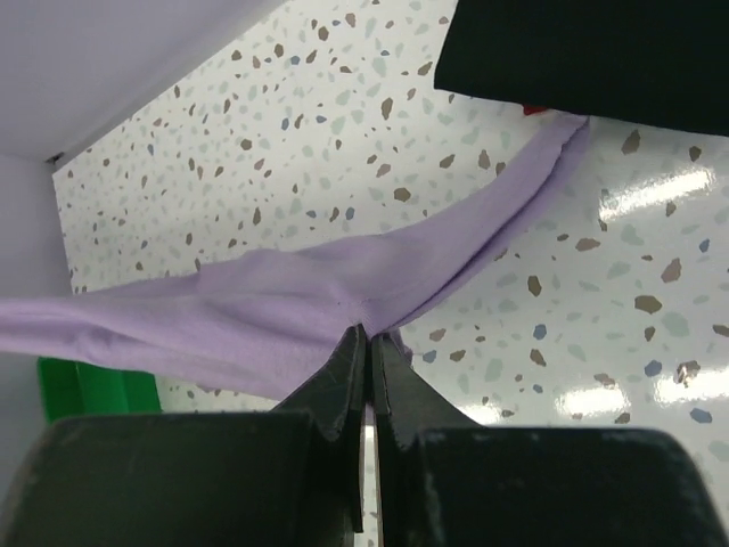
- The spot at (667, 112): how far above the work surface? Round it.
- 0.07 m
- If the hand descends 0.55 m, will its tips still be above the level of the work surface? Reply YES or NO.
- NO
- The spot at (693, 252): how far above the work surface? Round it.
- 0.00 m
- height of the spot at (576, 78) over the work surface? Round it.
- 0.08 m
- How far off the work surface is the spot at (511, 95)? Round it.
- 0.07 m
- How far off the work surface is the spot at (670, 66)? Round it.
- 0.09 m
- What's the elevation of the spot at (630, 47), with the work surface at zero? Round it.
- 0.09 m
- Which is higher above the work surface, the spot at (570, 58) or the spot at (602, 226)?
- The spot at (570, 58)
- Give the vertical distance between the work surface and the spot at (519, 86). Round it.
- 0.07 m
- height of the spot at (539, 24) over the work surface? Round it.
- 0.09 m
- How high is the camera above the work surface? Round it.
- 0.46 m
